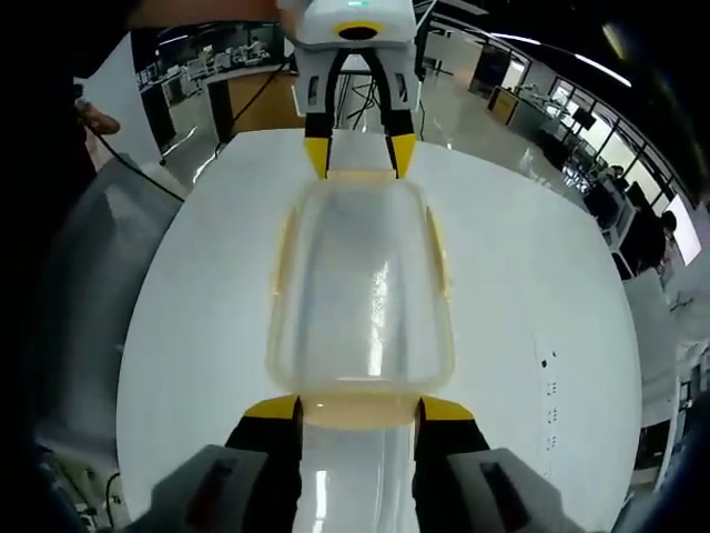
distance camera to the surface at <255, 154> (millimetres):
380
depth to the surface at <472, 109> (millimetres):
3044
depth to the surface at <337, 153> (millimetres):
397
